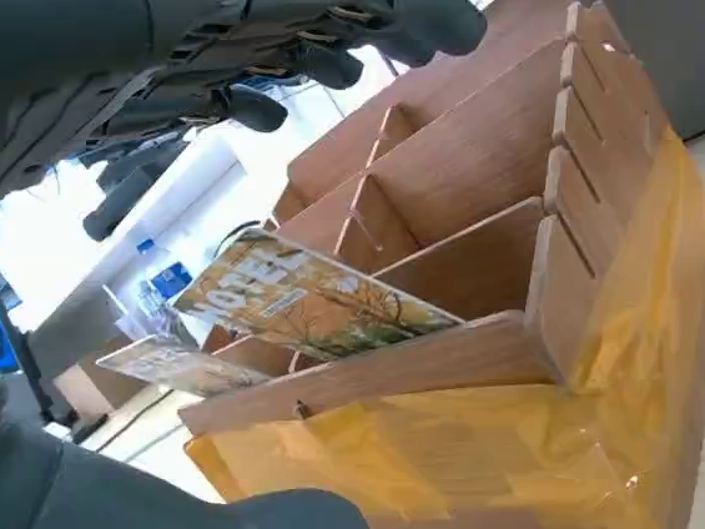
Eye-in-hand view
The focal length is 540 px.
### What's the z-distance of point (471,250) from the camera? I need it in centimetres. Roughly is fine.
16 centimetres

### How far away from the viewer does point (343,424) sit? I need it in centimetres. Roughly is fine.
17 centimetres

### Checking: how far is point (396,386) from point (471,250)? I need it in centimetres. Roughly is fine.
5 centimetres

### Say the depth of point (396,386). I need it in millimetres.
150 millimetres

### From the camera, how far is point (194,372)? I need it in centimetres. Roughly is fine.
20 centimetres

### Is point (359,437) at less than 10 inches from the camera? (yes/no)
yes

